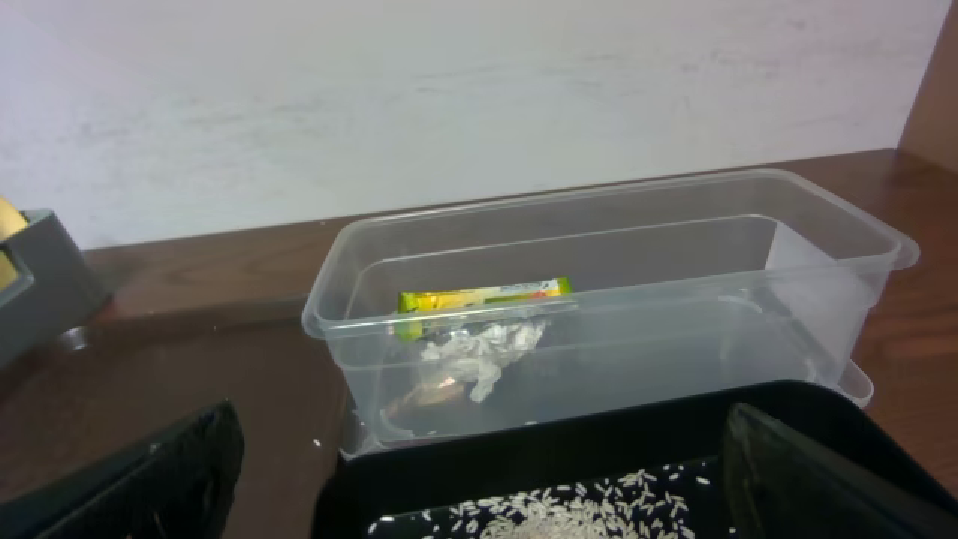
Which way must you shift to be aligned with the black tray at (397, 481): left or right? left
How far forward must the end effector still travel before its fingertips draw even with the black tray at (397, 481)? about 11.2 cm
